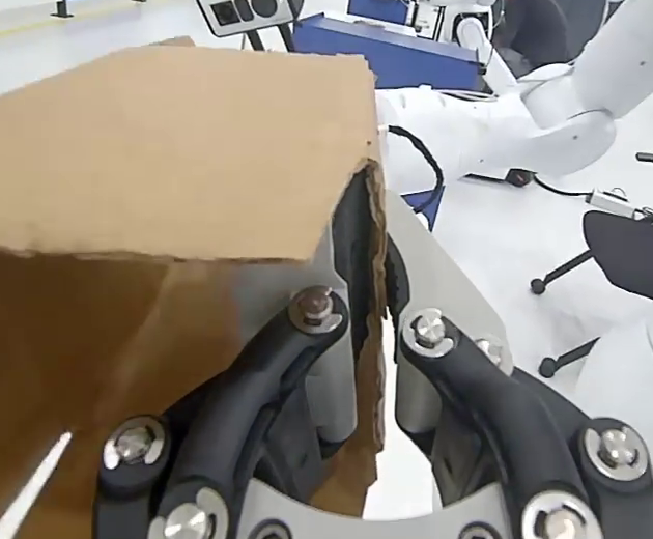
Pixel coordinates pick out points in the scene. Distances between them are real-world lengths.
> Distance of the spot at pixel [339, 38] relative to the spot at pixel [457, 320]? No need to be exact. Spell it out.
five feet
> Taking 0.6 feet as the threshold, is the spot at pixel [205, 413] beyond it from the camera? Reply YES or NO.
NO
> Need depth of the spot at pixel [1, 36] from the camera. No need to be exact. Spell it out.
eleven feet
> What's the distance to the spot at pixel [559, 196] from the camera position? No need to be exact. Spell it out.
nine feet
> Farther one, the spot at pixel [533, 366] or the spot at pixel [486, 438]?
the spot at pixel [533, 366]
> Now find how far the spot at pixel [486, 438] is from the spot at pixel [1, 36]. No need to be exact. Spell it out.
fourteen feet
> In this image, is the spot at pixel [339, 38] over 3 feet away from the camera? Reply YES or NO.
YES
